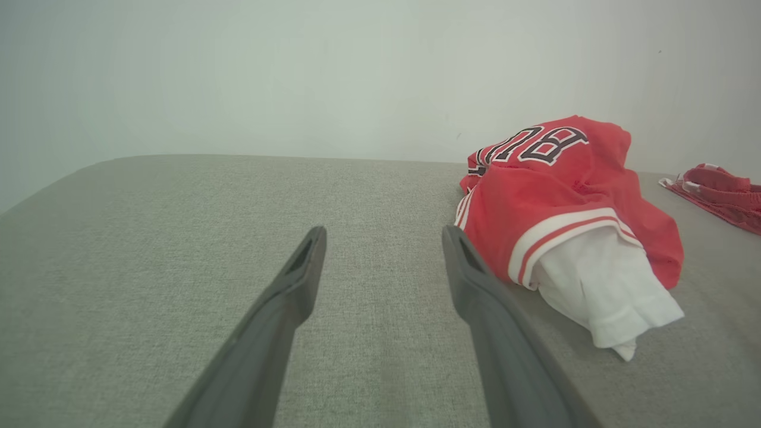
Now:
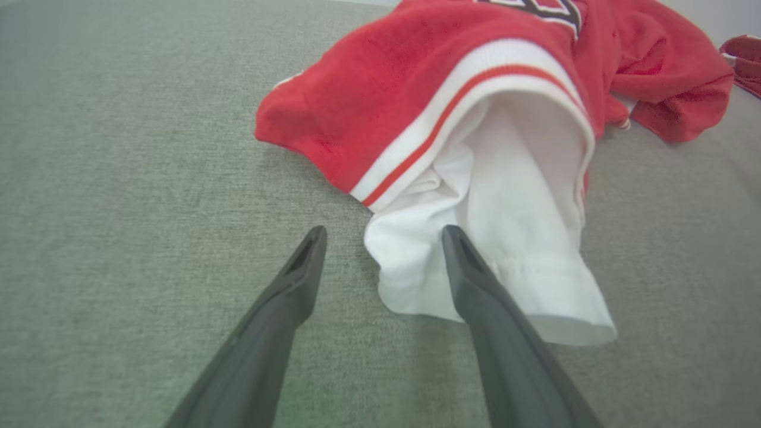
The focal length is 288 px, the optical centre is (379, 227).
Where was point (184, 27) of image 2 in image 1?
[228, 212]
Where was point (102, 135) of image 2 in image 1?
[162, 331]
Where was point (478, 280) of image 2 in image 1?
on the gripper
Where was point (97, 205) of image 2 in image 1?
[155, 405]
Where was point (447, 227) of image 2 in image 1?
moved
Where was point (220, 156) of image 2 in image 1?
hidden
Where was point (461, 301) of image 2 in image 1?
on the gripper
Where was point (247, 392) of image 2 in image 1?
on the gripper
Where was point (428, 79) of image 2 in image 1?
moved
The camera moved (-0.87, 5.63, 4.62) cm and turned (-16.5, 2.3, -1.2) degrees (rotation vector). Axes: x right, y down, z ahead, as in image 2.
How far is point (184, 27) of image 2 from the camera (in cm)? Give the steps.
Match in image 1: (228, 212)
Lens distortion: too large to triangulate
Depth by eye ≈ 20.7 cm
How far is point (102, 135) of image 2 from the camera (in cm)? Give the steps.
Match in image 1: (162, 331)
Lens distortion: too large to triangulate
Depth by eye ≈ 13.4 cm
